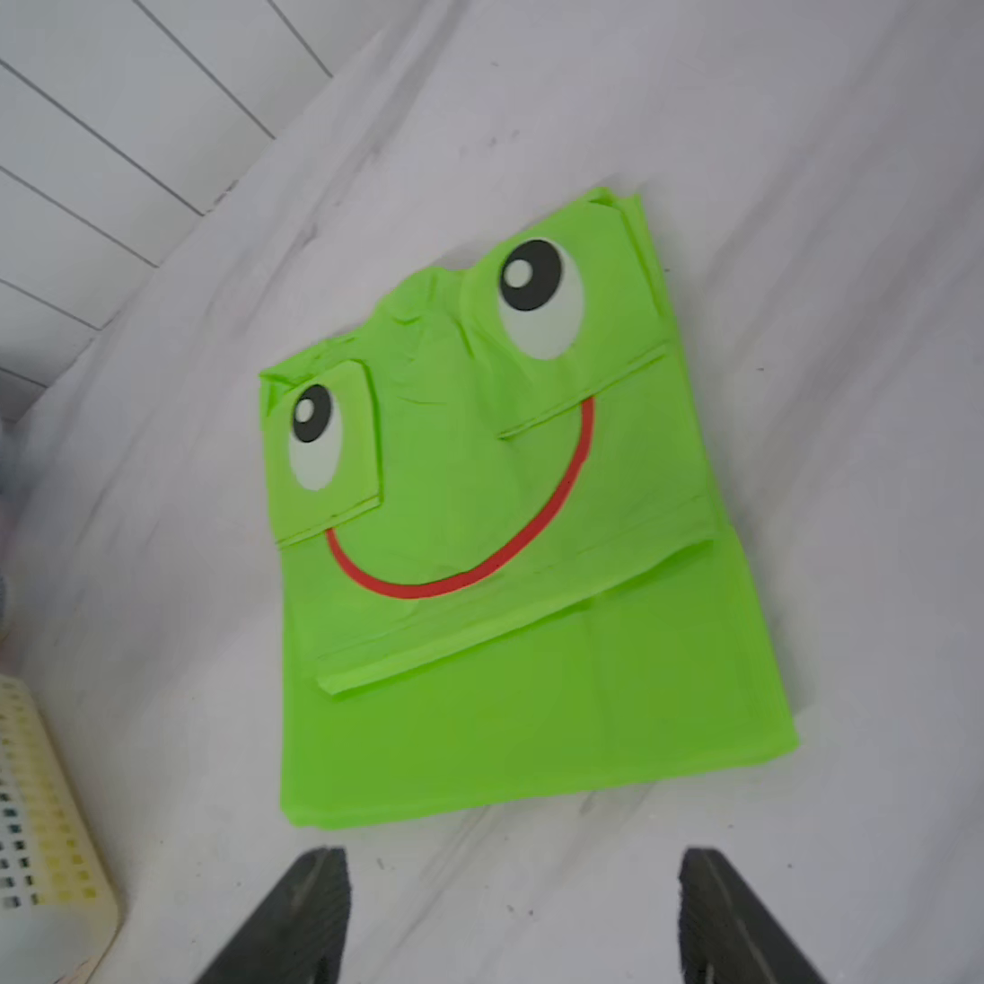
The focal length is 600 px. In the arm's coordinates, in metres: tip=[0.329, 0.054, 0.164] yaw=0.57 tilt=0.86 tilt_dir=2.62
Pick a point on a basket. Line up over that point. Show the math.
Basket: pixel (9, 910)
Going straight down, the gripper lands at: (705, 796)
Offset right in the image ≈ -0.326 m
Offset up in the image ≈ -0.063 m
Image right, in the arm's axes = (cos(yaw), sin(yaw)) = (cos(0.57), sin(0.57)) = (0.842, 0.540)
Image up, in the arm's axes = (-sin(yaw), cos(yaw)) = (-0.540, 0.842)
Move = offset right · image right + offset up · image up = -0.326 · (0.842, 0.540) + (-0.063) · (-0.540, 0.842) = (-0.240, -0.229) m
New position = tip + move = (0.329, 0.054) + (-0.240, -0.229) = (0.089, -0.175) m
Length of the move = √((-0.240)² + (-0.229)²) = 0.332 m
Lined up already (within 0.02 m)? 0.332 ≥ 0.02, so no
